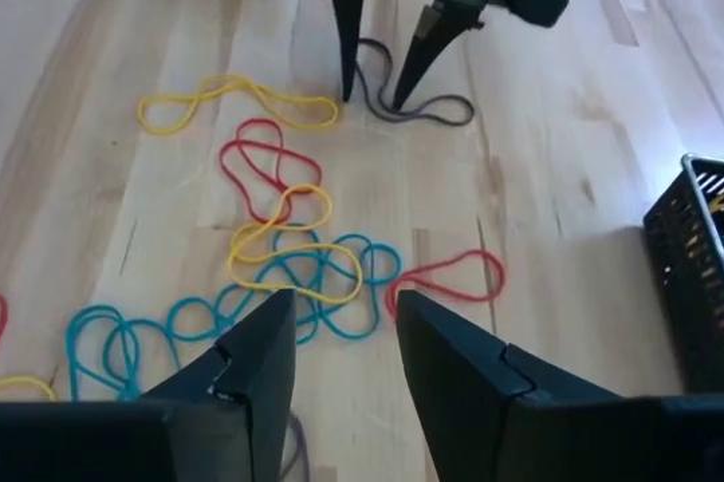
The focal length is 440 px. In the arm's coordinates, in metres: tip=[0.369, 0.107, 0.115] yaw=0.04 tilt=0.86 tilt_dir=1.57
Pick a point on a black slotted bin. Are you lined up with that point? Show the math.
Black slotted bin: at (691, 263)
Going straight down, the gripper lands at: (325, 396)
Error right in the image: about 0.204 m
Error up in the image: about 0.069 m
Image right, in the arm's axes = (cos(yaw), sin(yaw)) = (cos(0.04), sin(0.04)) = (0.999, 0.040)
Image up, in the arm's axes = (-sin(yaw), cos(yaw)) = (-0.040, 0.999)
Move = error right * image right + error up * image up = 0.204 * (0.999, 0.040) + 0.069 * (-0.040, 0.999) = (0.201, 0.077) m
Target = tip + move = (0.369, 0.107) + (0.201, 0.077) = (0.570, 0.184) m
Length of the move = sqrt(0.201^2 + 0.077^2) = 0.215 m
Lined up (within 0.02 m)? 0.215 >= 0.02, so no
